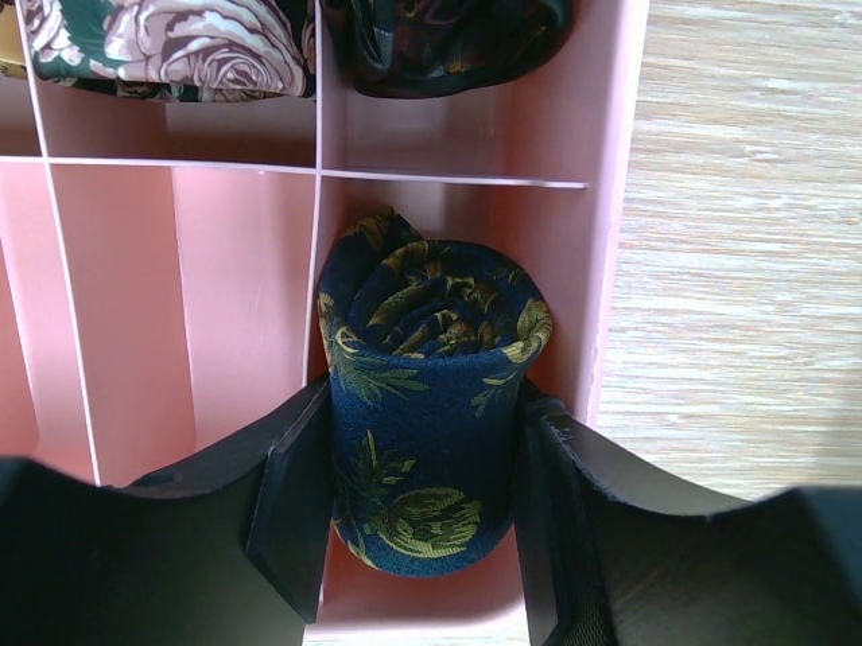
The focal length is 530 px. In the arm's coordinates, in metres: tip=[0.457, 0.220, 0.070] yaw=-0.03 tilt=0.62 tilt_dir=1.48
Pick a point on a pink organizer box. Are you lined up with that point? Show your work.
Pink organizer box: pixel (169, 232)
Spot straight below the gripper: (423, 386)
Gap right in the image: about -0.084 m
Gap up in the image: about 0.039 m
Image right, in the arm's axes = (cos(yaw), sin(yaw)) = (cos(-0.03), sin(-0.03)) = (1.000, -0.030)
Image up, in the arm's axes = (-sin(yaw), cos(yaw)) = (0.030, 1.000)
Move = gap right * image right + gap up * image up = -0.084 * (1.000, -0.030) + 0.039 * (0.030, 1.000) = (-0.083, 0.042) m
New position = tip + move = (0.457, 0.220) + (-0.083, 0.042) = (0.374, 0.262) m
Distance to move = sqrt((-0.083)^2 + 0.042^2) = 0.093 m
Lined up (within 0.02 m)? 0.093 >= 0.02, so no
